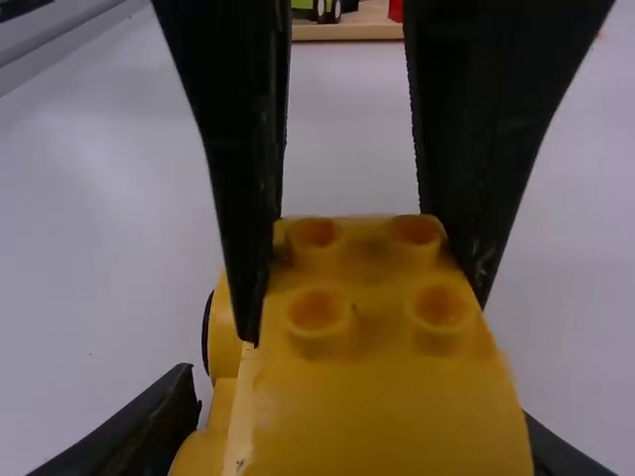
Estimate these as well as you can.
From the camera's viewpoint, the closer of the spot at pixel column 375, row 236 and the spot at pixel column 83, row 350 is the spot at pixel column 375, row 236.
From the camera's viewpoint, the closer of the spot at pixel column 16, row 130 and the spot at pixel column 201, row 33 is the spot at pixel column 201, row 33.
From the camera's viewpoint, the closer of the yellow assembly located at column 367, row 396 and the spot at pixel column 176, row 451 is the yellow assembly located at column 367, row 396.
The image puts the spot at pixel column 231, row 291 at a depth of 64 millimeters.
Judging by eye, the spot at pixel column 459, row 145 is 61 millimeters from the camera.
